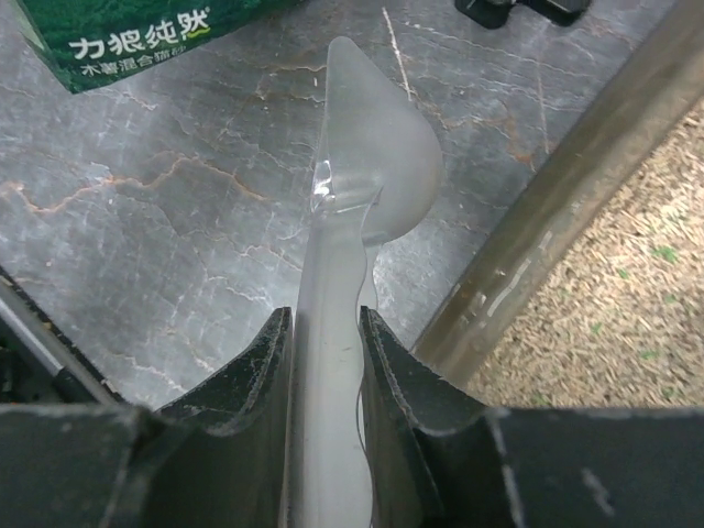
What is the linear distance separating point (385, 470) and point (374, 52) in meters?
0.292

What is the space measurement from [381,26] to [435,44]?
39 millimetres

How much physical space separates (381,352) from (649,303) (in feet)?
0.686

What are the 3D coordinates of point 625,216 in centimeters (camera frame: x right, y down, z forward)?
(14.8, -2.6, 26.2)

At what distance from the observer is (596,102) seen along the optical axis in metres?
0.216

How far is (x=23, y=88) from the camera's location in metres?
0.401

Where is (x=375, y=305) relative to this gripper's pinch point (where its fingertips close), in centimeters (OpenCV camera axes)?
(2.2, 0.7, 14.2)

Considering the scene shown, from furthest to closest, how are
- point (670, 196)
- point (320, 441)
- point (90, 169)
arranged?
point (90, 169)
point (670, 196)
point (320, 441)

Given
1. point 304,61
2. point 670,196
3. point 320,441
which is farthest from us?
point 304,61

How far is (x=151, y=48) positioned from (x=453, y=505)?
0.976 ft

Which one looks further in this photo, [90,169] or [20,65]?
[20,65]

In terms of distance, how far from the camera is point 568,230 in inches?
7.52

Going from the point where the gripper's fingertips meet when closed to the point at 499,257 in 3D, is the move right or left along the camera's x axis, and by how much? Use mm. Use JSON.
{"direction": "right", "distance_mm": 74}

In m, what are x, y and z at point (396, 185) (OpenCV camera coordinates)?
(0.017, -0.030, 0.180)

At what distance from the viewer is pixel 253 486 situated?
70 millimetres

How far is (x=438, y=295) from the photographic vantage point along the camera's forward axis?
0.291 metres

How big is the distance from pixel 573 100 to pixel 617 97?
0.257ft

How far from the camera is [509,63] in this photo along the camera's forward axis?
291mm

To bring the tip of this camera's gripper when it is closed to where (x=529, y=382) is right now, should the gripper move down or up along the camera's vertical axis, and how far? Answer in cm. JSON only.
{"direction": "down", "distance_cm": 4.8}

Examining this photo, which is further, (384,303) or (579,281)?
(384,303)

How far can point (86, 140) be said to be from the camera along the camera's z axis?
37.7 cm

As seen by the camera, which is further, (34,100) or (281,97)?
(34,100)

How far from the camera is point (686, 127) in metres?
0.258

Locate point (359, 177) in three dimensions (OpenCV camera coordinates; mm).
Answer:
(2, -32, 176)

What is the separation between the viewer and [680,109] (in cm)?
17.8

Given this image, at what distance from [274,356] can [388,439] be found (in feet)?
0.116

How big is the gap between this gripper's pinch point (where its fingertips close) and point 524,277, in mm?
93
